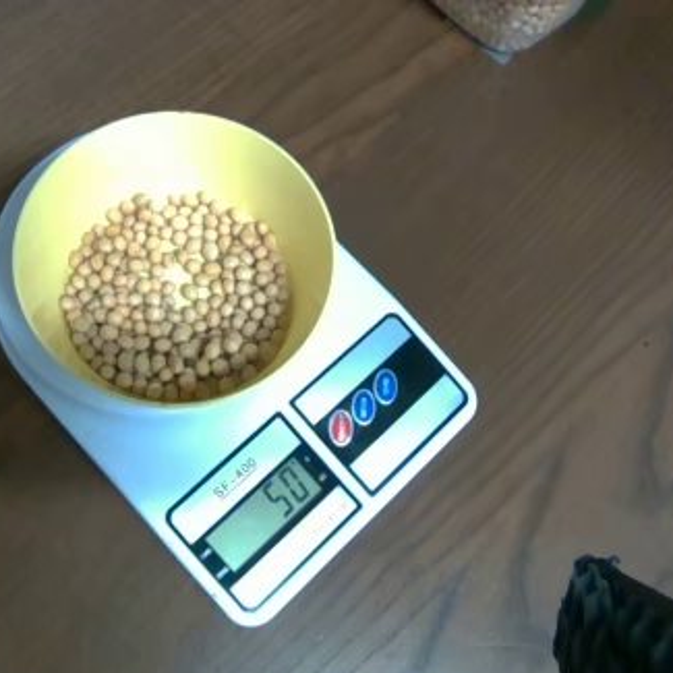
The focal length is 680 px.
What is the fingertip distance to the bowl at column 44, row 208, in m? From the fingertips, the distance to the bowl at column 44, row 208 comes to 0.204 m.
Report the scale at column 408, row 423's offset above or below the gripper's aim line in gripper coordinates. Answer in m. The up/down offset of the scale at column 408, row 423 from the tool axis, in the end effector's frame, is 0.083 m down.
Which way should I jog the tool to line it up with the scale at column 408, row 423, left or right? In the photo, the scale at column 408, row 423 is found to the right of the gripper.
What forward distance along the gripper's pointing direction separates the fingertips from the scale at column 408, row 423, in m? The approach depth from the fingertips to the scale at column 408, row 423 is about 0.195 m.
